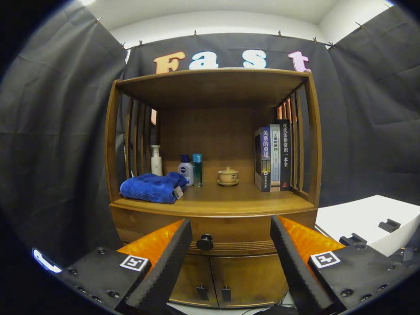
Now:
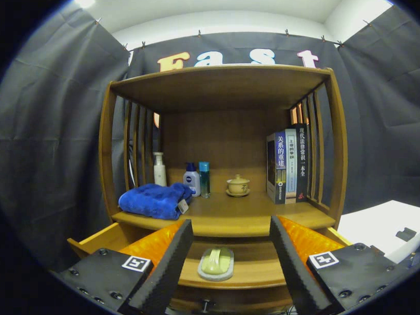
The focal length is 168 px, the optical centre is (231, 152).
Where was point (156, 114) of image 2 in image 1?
[153, 110]
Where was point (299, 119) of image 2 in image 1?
[284, 116]
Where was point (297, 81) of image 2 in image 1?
[280, 83]
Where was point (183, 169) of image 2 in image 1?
[178, 161]
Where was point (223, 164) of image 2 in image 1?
[215, 156]
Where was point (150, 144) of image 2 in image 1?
[148, 137]
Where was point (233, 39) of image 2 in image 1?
[227, 39]
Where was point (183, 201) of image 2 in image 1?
[178, 188]
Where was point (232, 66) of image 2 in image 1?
[224, 69]
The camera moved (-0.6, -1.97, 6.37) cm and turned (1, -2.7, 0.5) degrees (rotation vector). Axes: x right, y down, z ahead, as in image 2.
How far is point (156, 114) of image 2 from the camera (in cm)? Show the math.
Same point in image 1: (153, 110)
Lens distortion: too large to triangulate
Depth ≈ 64.2 cm
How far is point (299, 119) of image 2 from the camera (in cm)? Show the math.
Same point in image 1: (284, 116)
Lens distortion: too large to triangulate
Depth ≈ 55.5 cm
